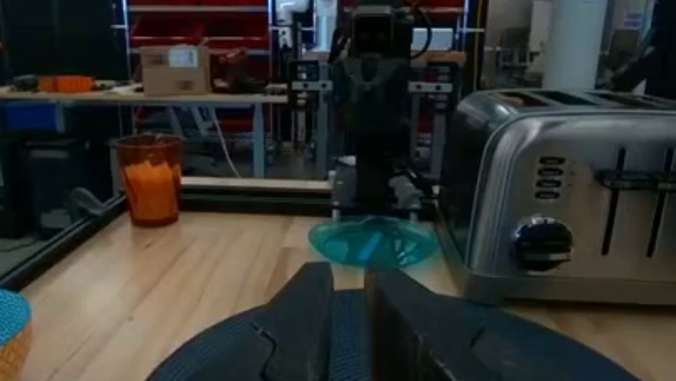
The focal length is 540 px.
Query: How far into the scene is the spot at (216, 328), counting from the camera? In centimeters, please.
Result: 47.1
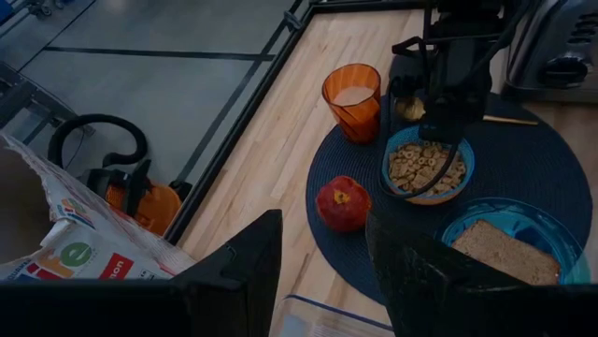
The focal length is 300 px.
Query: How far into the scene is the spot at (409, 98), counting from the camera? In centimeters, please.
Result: 44.8
